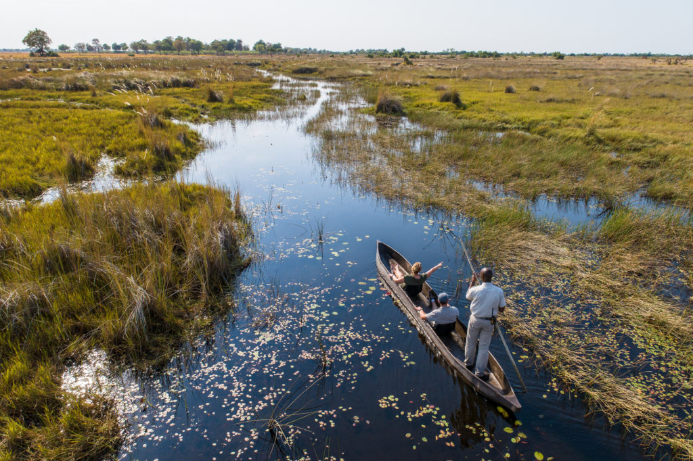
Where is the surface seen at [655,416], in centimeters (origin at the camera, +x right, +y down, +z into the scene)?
(538, 325, 594)

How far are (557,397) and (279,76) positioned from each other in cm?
5851

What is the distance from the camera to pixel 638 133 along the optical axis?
20.1 meters

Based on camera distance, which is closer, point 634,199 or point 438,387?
point 438,387

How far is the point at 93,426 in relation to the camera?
17.6 feet

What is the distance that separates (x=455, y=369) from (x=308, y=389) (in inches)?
116

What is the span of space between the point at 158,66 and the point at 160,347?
5668cm

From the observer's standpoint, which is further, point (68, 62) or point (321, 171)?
point (68, 62)

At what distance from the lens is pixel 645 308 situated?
8.40m

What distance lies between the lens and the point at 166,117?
80.5 feet

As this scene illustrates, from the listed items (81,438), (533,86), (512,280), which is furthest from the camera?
(533,86)

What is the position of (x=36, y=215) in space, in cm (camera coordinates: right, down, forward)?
(-862, -42, 948)

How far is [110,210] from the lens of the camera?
9266 mm

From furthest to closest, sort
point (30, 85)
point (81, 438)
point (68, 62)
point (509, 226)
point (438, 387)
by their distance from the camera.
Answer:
point (68, 62)
point (30, 85)
point (509, 226)
point (438, 387)
point (81, 438)

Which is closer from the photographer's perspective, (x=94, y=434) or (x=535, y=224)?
(x=94, y=434)

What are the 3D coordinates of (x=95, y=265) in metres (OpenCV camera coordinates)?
(-5.77, 0.80, 7.83)

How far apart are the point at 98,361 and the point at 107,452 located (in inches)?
79.3

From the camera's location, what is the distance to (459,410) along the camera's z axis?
618 centimetres

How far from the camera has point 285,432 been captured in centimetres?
571

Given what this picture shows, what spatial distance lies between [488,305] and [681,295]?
22.9 ft

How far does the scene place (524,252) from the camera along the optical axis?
10.8 metres

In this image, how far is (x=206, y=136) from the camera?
73.6ft

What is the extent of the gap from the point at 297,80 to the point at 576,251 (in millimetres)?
50605
